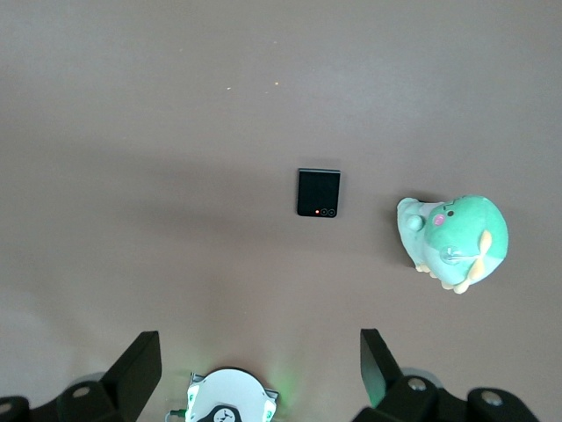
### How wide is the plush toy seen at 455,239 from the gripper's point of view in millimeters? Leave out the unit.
157

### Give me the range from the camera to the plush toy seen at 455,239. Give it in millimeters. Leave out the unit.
434

